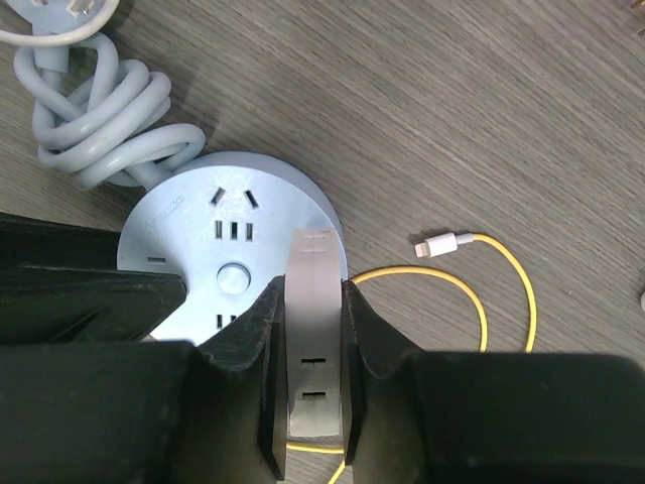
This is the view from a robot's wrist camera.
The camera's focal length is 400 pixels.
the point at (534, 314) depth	21.1 cm
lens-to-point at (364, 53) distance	16.7 cm
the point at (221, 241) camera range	16.4 cm
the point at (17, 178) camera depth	18.5 cm
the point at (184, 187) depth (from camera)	15.5 cm
